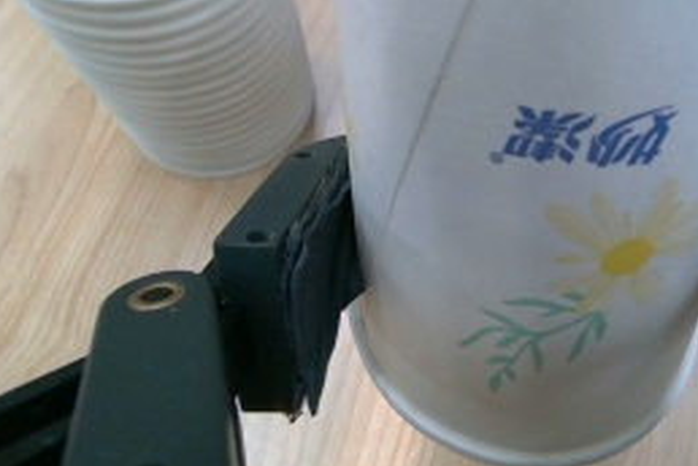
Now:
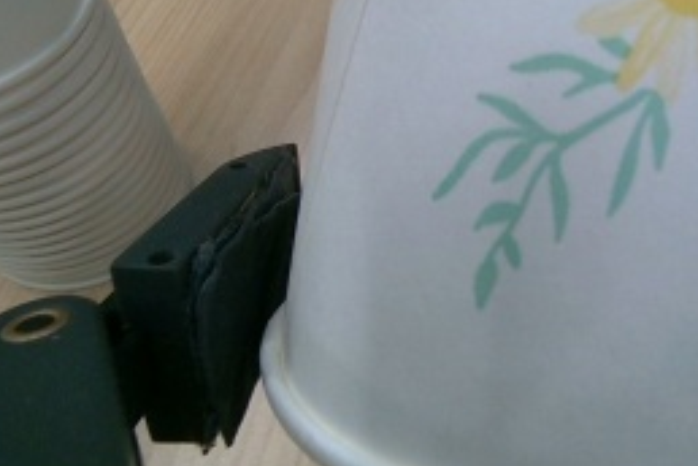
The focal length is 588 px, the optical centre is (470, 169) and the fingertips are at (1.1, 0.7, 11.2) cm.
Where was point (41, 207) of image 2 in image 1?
[203, 99]
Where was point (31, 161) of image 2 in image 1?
[205, 56]
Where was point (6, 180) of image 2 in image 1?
[181, 71]
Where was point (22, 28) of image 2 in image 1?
out of view
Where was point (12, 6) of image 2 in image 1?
out of view
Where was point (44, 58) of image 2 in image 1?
out of view
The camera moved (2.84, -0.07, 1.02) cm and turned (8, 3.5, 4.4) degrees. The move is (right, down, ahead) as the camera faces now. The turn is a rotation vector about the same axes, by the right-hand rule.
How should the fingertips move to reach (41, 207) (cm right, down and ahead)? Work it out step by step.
Match in image 1: (203, 99)
Lens distortion: small
Corrected for the turn = (203, 99) rotated by (-8, -3.5, -4.4) degrees = (158, 203)
Shift in x = 158 - 41 = 117 px
Pixels from centre = 158 - 470 = -312 px
Depth = (focal length × move right - pixels from centre × move ahead) / shift = (588 × 2.84 - (-312) × 1.02) / 117 = (1669.92 - (-318.24)) / 117 = 1988.16 / 117 = 17.0 cm
Right of the camera = (x - centre x) × depth / focal length = (41 - 470) × 17.0 / 588 = -12.4 cm
Down from the camera = (y - centre y) × depth / focal length = (207 - 169) × 17.0 / 588 = 1.1 cm
From the fingertips = (right, down, depth) - fingertips = (-12.4, 1.1, 17.0) - (1.1, 0.7, 11.2) = (-13.5, 0.4, 5.8) cm
Between the fingers? no
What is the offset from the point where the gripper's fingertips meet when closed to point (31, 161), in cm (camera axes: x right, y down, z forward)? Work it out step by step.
Match in image 1: (205, 56)
Lens distortion: small
Corrected for the turn = (205, 56) rotated by (-8, -3.5, -4.4) degrees = (160, 159)
Shift in x = 160 - 31 = 129 px
Pixels from centre = 160 - 470 = -310 px
Depth = (focal length × move right - pixels from centre × move ahead) / shift = (588 × 2.84 - (-310) × 1.02) / 129 = (1669.92 - (-316.2)) / 129 = 1986.12 / 129 = 15.4 cm
Right of the camera = (x - centre x) × depth / focal length = (31 - 470) × 15.4 / 588 = -11.5 cm
Down from the camera = (y - centre y) × depth / focal length = (161 - 169) × 15.4 / 588 = -0.2 cm
From the fingertips = (right, down, depth) - fingertips = (-11.5, -0.2, 15.4) - (1.1, 0.7, 11.2) = (-12.6, -0.9, 4.2) cm
Between the fingers? no
